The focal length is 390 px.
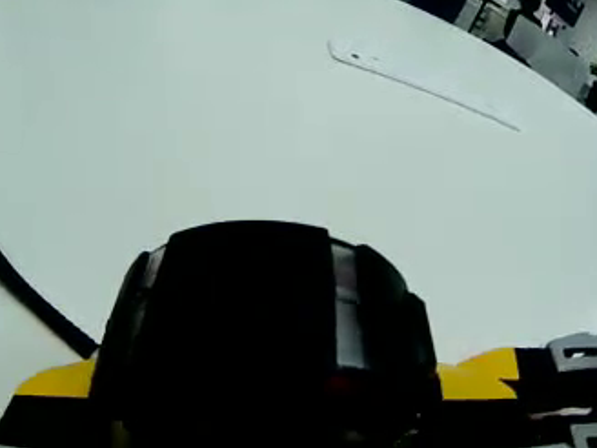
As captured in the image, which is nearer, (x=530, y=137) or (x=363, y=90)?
(x=363, y=90)

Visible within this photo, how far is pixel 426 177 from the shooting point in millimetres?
287

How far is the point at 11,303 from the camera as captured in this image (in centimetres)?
12.2

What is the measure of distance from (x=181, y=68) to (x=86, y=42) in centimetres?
9.2

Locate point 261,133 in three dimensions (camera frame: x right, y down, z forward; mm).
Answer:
(-25, -60, 252)

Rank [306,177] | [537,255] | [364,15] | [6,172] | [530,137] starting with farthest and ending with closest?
[364,15]
[530,137]
[537,255]
[306,177]
[6,172]

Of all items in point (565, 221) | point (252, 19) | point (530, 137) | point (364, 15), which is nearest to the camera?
point (565, 221)

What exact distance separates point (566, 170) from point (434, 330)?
43.9 cm

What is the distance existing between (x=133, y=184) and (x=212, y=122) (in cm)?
7.8

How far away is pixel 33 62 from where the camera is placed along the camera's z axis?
22.3 cm

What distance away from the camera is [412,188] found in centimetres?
26.9

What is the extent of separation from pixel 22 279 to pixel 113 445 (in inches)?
3.05

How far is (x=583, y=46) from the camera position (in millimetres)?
4653

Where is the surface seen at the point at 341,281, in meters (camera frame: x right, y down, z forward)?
(0.009, 0.012, 0.082)

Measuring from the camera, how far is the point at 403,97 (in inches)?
15.06

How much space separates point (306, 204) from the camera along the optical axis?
0.220 m

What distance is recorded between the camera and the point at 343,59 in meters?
0.396

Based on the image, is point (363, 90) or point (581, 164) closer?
point (363, 90)

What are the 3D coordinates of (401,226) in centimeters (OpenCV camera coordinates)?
(6.5, 0.2, 23.6)

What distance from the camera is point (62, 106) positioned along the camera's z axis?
204 millimetres

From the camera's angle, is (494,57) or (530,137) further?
(494,57)

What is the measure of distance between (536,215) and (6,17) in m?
0.555

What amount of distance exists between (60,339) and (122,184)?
0.292 ft
